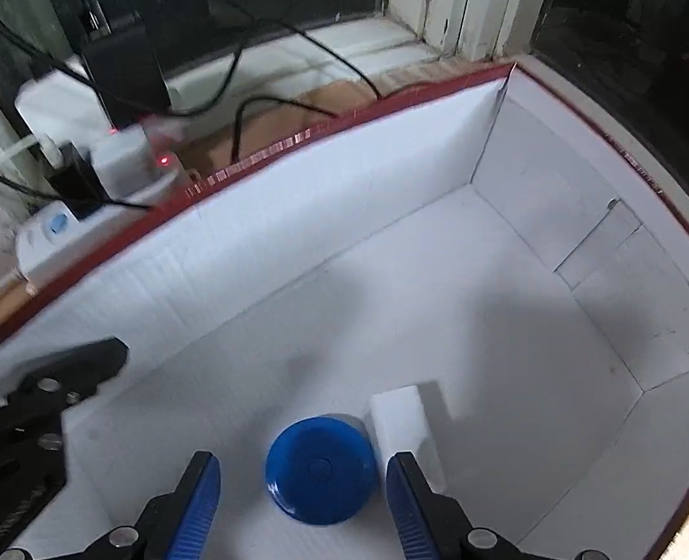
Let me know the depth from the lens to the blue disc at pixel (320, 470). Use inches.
6.2 inches.

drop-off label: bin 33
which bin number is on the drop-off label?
bin 33

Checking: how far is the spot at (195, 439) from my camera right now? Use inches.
6.8 inches.

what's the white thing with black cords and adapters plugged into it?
it looks like a power strip.

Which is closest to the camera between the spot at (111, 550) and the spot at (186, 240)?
The spot at (111, 550).

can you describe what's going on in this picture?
a gripper is reaching into a big white box with reddish edges, with a couple of small objects sitting on the bottom. outside the box there's a cluster of plugs and black cables next to a window frame.

